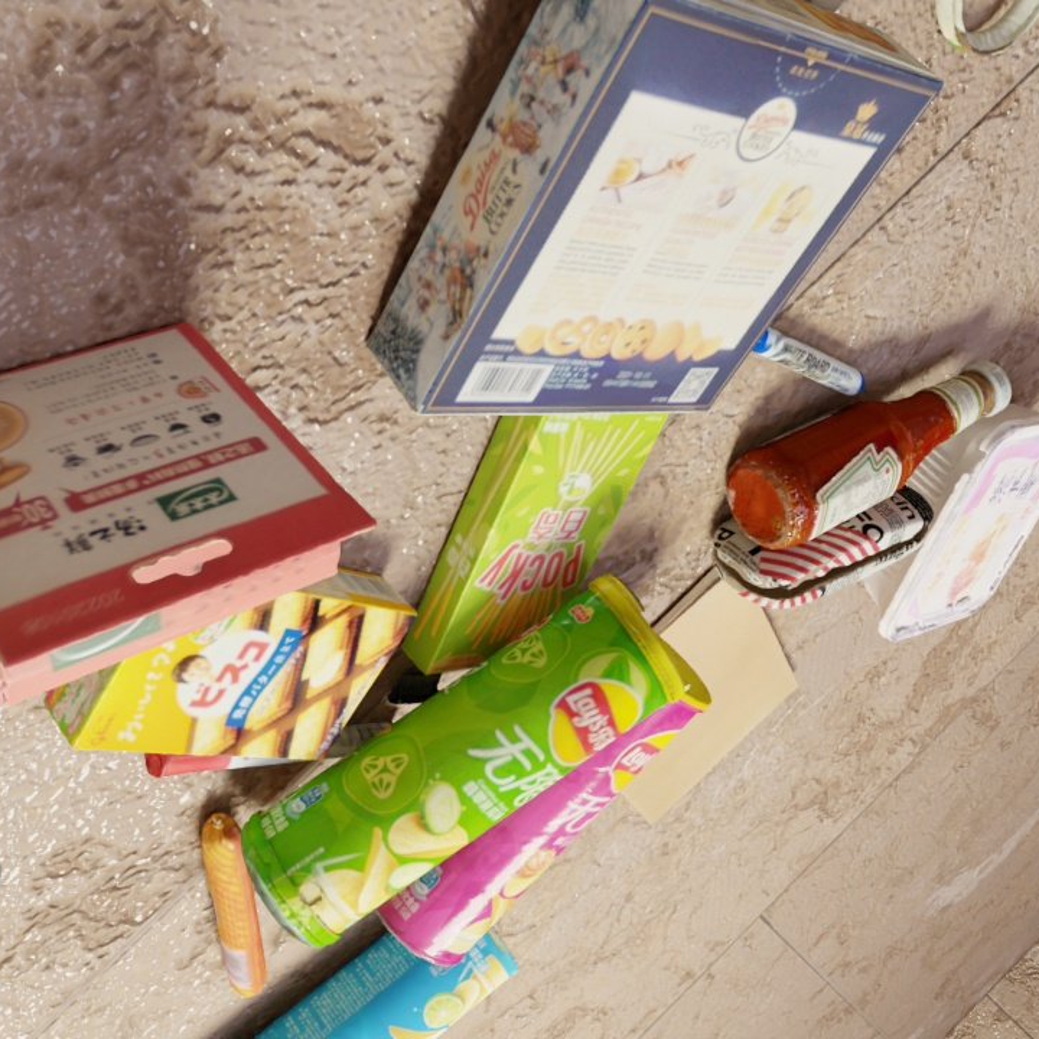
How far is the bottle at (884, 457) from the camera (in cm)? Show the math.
Edges: (730, 516), (1011, 387)
Physical span across the line of sight ≈ 18.1 cm
Span in the image = √((1011 - 730)² + (516 - 387)²) = 309 px
Focal length ≈ 1320 px
Depth = focal length × physical span / span in the image = 1320 × 18.1 / 309 = 77.3 cm
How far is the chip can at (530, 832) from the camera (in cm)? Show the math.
Edges: (407, 947), (693, 671)
Physical span across the line of sight ≈ 22.0 cm
Span in the image = √((693 - 407)² + (947 - 671)²) = 397 px
Depth = focal length × physical span / span in the image = 1320 × 22.0 / 397 = 73.1 cm
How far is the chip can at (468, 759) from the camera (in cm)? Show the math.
Edges: (261, 900), (652, 629)
Physical span across the line of sight ≈ 22.7 cm
Span in the image = √((652 - 261)² + (900 - 629)²) = 476 px
Depth = focal length × physical span / span in the image = 1320 × 22.7 / 476 = 62.9 cm
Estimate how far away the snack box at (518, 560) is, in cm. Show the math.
Edges: (665, 414), (420, 670)
Physical span across the line of sight ≈ 17.1 cm
Span in the image = √((665 - 420)² + (670 - 414)²) = 354 px
Depth = focal length × physical span / span in the image = 1320 × 17.1 / 354 = 63.8 cm
